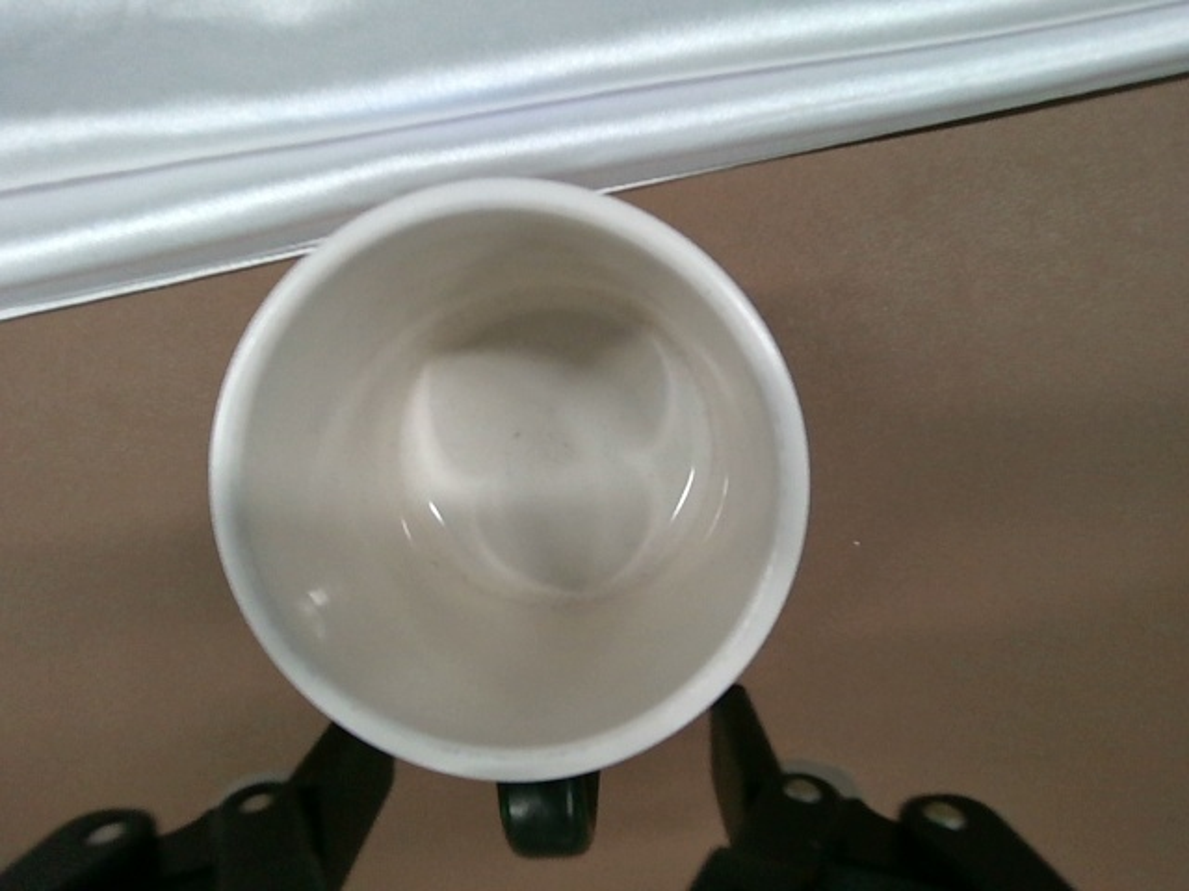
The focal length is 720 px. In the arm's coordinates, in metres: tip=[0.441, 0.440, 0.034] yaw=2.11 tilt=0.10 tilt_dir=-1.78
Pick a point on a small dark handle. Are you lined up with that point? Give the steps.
Small dark handle: at (552, 813)
Spot straight below the gripper: (551, 710)
Error right in the image ~ 0.004 m
Error up in the image ~ -0.008 m
Image right, in the arm's axes = (cos(yaw), sin(yaw)) = (cos(2.11), sin(2.11)) = (-0.513, 0.858)
Image up, in the arm's axes = (-sin(yaw), cos(yaw)) = (-0.858, -0.513)
Move = error right * image right + error up * image up = 0.004 * (-0.513, 0.858) + (-0.008) * (-0.858, -0.513) = (0.005, 0.008) m
Goal = tip + move = (0.441, 0.440) + (0.005, 0.008) = (0.446, 0.448) m
Length of the move = sqrt(0.005**2 + 0.008**2) = 0.009 m
Lined up (within 0.02 m)? 0.009 < 0.02, so yes
